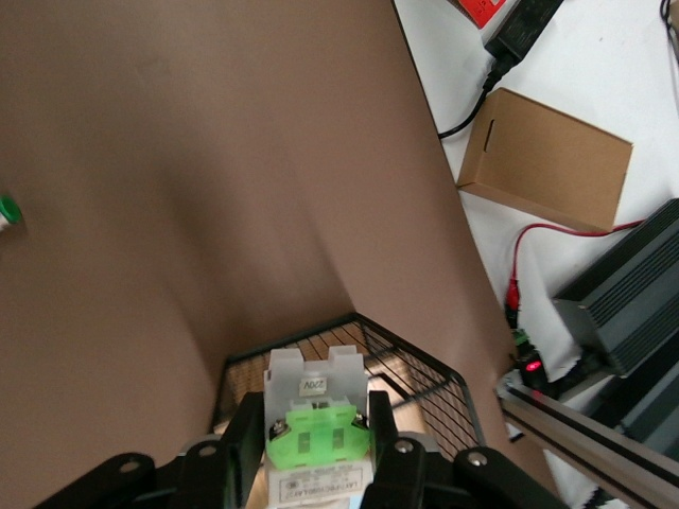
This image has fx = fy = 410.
Q: Which is closest to the camera between the surface at column 100, row 95 and the small red light at pixel column 532, row 365?
A: the surface at column 100, row 95
Q: Estimate depth: the surface at column 140, row 103.
A: 16.8 inches
Q: The surface at column 460, row 267 vs the surface at column 77, row 103: how much deeper into the scene is the first?
A: 3.8 inches
Q: Depth estimate for the surface at column 480, row 337, please.
A: 20.5 inches
Q: distance from camera to the surface at column 431, row 172?
A: 19.7 inches
Q: How far into the scene is the surface at column 626, row 317, counting from the camera?
A: 19.7 inches
